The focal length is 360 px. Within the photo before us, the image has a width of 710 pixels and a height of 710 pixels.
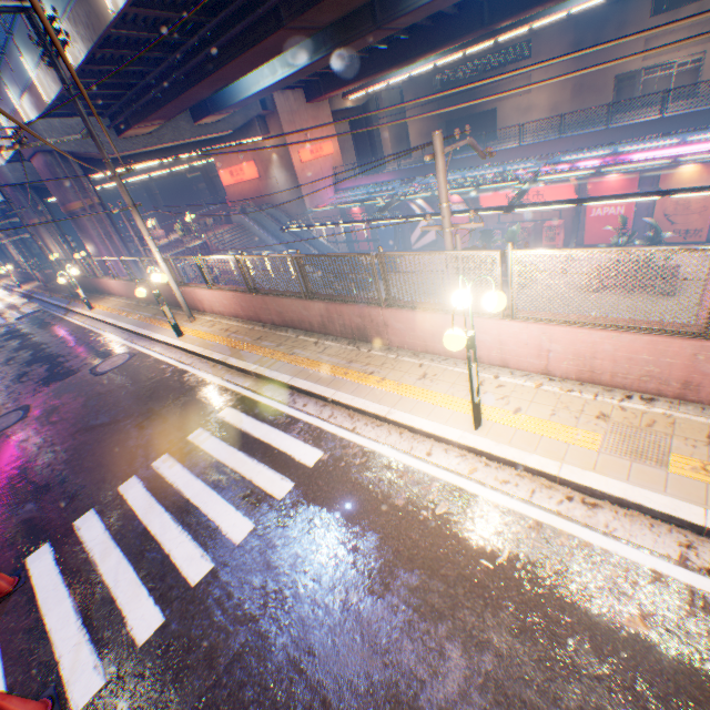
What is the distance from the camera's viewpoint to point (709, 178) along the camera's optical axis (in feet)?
63.8

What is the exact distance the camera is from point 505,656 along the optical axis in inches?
133

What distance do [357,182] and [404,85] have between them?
22956mm

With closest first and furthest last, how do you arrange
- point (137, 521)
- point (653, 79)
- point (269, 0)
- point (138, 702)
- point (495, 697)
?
1. point (495, 697)
2. point (138, 702)
3. point (137, 521)
4. point (269, 0)
5. point (653, 79)

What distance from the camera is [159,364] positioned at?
36.9 ft

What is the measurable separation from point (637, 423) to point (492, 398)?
194 centimetres

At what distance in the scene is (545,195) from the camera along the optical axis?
2453cm

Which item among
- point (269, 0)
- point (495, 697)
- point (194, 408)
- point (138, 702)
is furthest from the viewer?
point (269, 0)

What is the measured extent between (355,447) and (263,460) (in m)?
1.71

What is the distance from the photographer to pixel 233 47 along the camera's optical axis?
13.4 m

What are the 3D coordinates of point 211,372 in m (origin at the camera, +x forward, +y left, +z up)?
(9.88, 4.00, -0.48)

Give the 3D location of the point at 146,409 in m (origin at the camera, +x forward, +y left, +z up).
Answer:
(9.00, 5.27, -1.39)

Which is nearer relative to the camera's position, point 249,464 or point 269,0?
point 249,464

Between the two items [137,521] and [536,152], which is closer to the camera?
[137,521]

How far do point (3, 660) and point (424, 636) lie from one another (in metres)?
5.33

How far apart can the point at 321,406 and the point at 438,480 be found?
2.99 meters

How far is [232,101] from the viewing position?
22.0m

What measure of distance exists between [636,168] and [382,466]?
15527 mm

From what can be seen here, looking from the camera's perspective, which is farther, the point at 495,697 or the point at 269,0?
the point at 269,0

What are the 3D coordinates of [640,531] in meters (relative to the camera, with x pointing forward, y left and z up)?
(3.96, -3.19, -1.98)

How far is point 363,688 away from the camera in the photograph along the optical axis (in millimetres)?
3428

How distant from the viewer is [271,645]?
3.93 metres

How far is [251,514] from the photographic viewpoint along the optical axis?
18.0 feet
